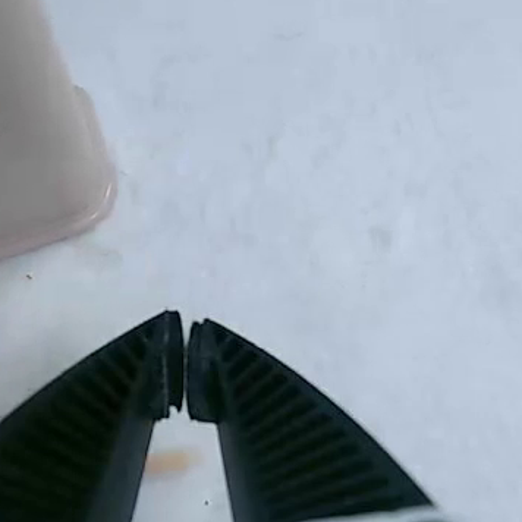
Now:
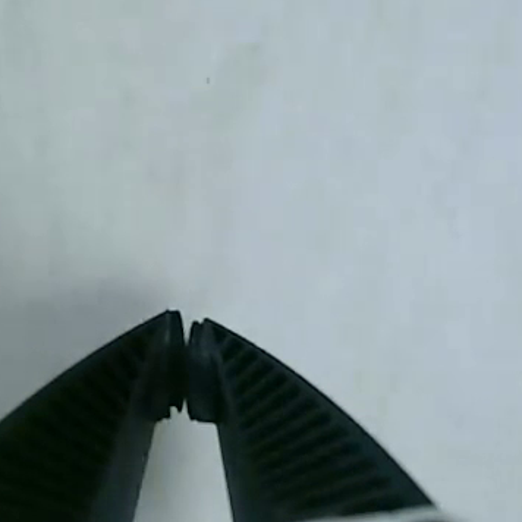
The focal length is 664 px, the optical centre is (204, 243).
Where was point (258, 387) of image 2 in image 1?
on the gripper
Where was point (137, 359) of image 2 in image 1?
on the gripper
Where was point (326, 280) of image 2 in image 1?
out of view
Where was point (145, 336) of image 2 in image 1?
on the gripper
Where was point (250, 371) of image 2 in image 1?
on the gripper
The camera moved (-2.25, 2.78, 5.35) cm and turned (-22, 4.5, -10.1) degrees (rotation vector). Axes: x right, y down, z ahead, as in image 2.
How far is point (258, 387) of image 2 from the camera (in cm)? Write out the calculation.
Match in image 1: it moves with the camera, so can't triangulate
Depth ≈ 11.4 cm
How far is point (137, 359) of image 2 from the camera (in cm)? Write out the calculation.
Match in image 1: it moves with the camera, so can't triangulate
Depth ≈ 12.1 cm
